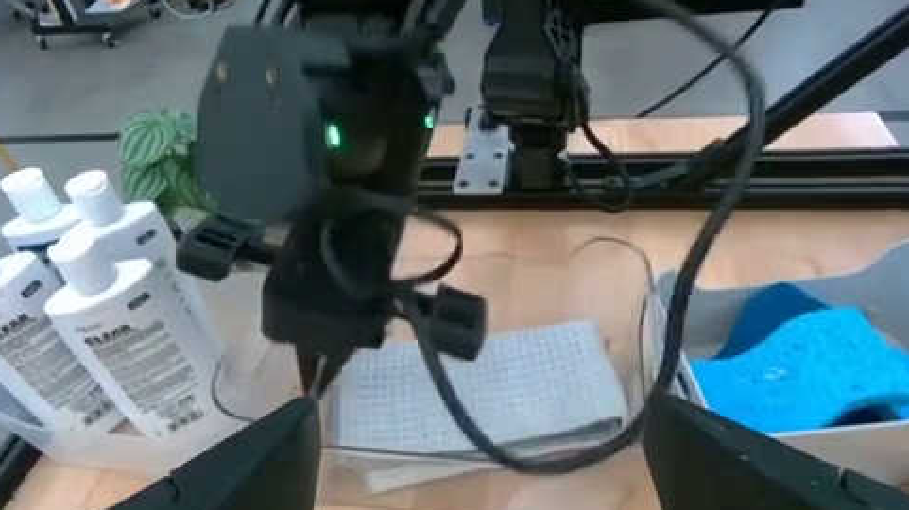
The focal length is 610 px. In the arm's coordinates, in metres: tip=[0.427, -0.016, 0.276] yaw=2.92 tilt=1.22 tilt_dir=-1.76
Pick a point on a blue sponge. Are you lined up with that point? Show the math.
Blue sponge: at (823, 369)
Where the gripper would land, going straight down: below the image
Error right in the image ≈ 0.203 m
Error up in the image ≈ 0.176 m
Image right, in the arm's axes = (cos(yaw), sin(yaw)) = (cos(2.92), sin(2.92)) = (-0.976, 0.220)
Image up, in the arm's axes = (-sin(yaw), cos(yaw)) = (-0.220, -0.976)
Move = error right × image right + error up × image up = 0.203 × (-0.976, 0.220) + 0.176 × (-0.220, -0.976) = (-0.237, -0.127) m
New position = tip + move = (0.427, -0.016) + (-0.237, -0.127) = (0.190, -0.143) m
Length of the move = √((-0.237)² + (-0.127)²) = 0.269 m
Lined up (within 0.02 m)? 0.269 ≥ 0.02, so no
